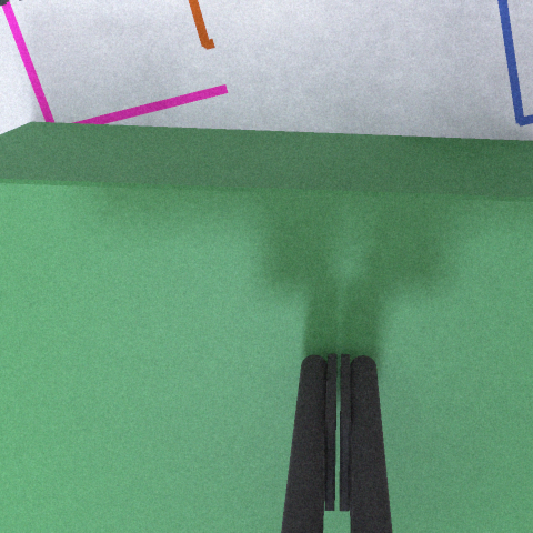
> What left-right and up-down translation of the end effector aligns it with the box seen at (211, 298), leaving depth alone? Reply in plain English.
Move 2.8 cm to the left and 2.0 cm up to align with the box seen at (211, 298).
> to point at pixel (518, 188) how must the gripper move in left right and up down
Reply in plain English.
Move the gripper 3.9 cm to the right and 4.3 cm up.
> What's the forward offset of pixel (518, 188) from the fingertips along the tool axis? Reply in plain English.
Looks like 1.5 cm.
